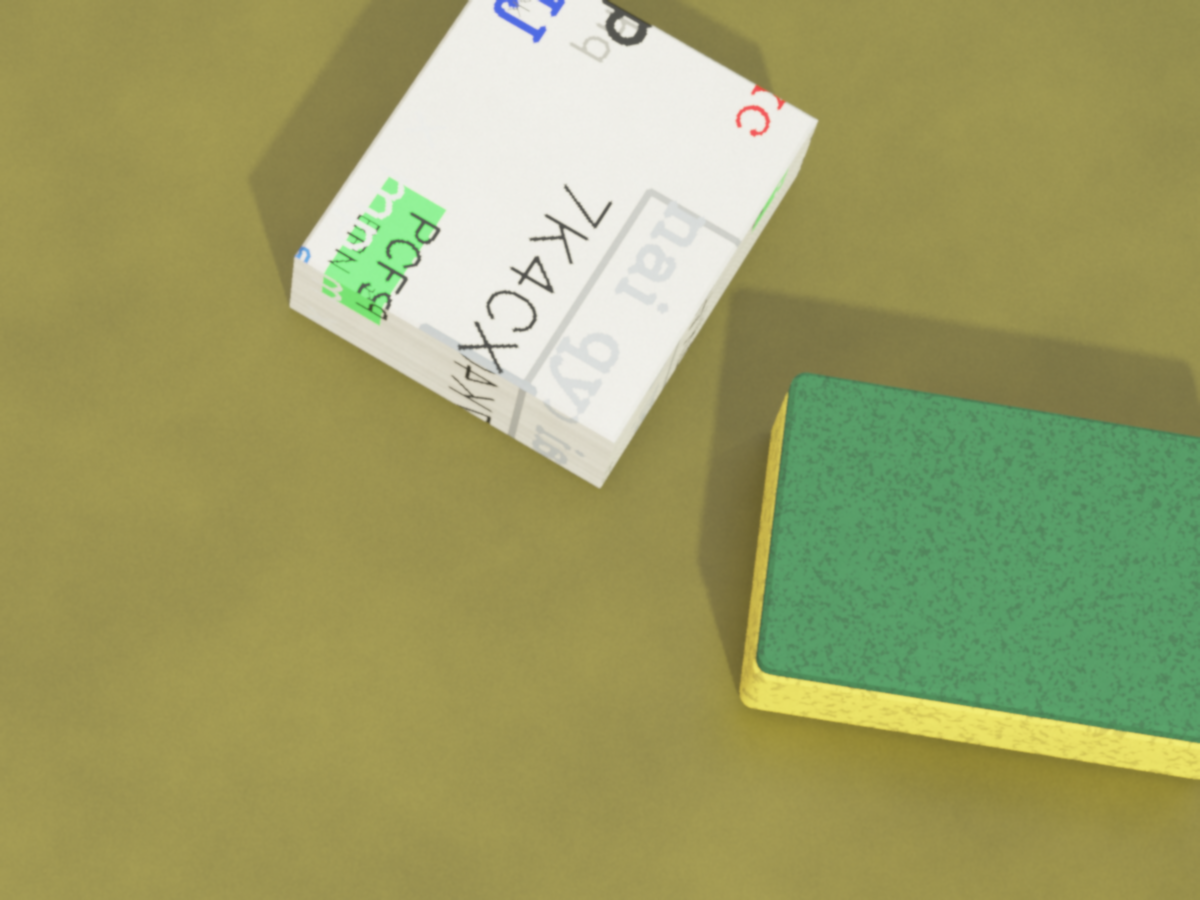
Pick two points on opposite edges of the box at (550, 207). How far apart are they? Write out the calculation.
Actual size ≈ 8.8 cm
Opposite edges: (435, 391), (661, 31)
Apparent size = √((661 - 435)² + (391 - 31)²) = 425 px
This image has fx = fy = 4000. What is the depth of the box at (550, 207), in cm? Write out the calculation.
Distance = focal length · actual size / apparent size = 4000 · 8.8 / 425 = 82.8 cm
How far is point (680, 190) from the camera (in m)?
0.808
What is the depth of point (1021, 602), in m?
0.783
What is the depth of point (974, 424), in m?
0.796
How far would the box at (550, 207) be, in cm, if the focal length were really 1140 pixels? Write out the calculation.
Distance = focal length · actual size / apparent size = 1140 · 8.8 / 425 = 23.6 cm
